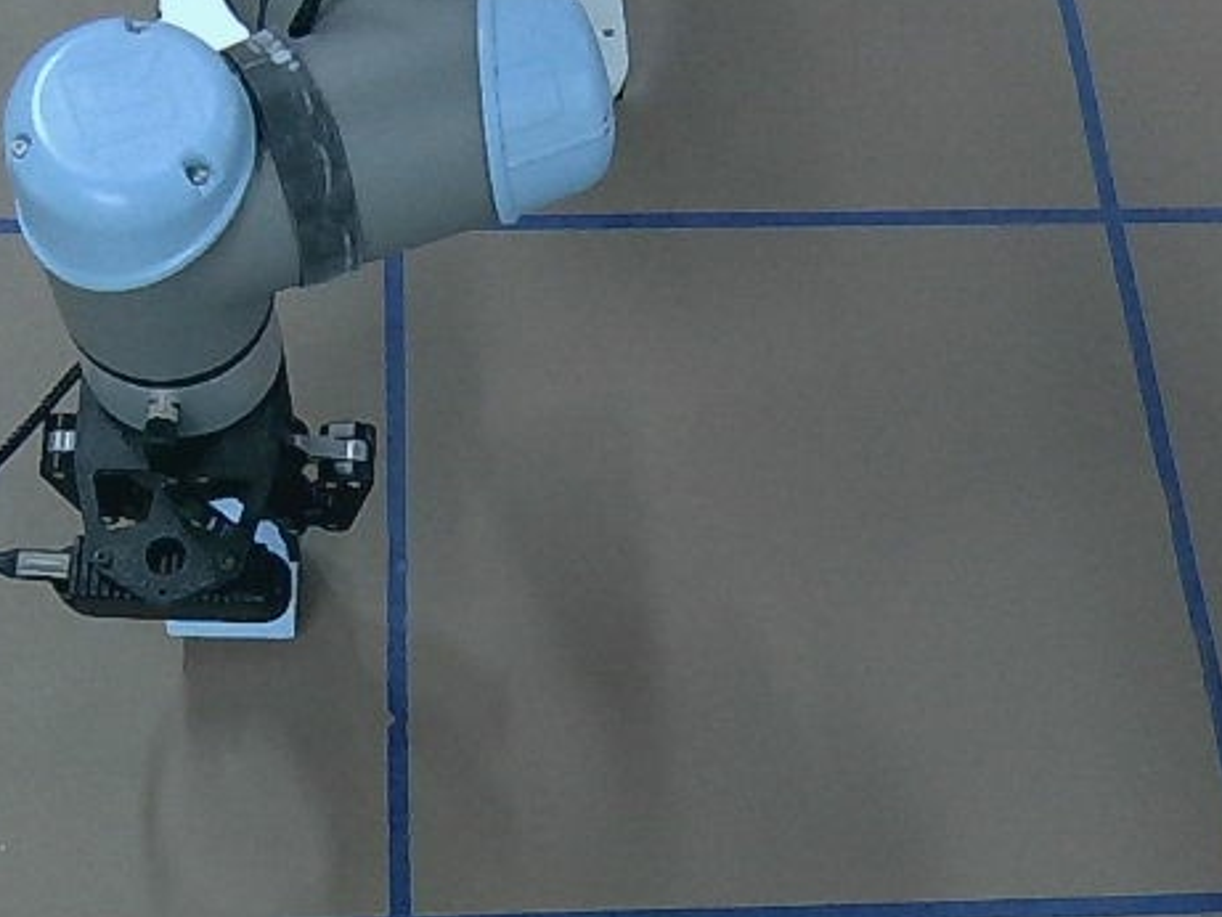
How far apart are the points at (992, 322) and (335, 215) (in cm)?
51.5
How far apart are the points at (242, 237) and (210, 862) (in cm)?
35.0
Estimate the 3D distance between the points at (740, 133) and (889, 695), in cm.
35.4
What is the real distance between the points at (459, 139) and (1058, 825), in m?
0.466
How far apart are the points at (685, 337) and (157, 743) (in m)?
0.353
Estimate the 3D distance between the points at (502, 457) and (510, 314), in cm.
9.0
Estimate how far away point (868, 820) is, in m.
0.870
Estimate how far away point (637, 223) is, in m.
1.007
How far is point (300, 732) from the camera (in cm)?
87.6
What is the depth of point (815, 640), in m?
0.903
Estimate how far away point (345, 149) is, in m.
0.577
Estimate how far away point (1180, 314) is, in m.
1.005
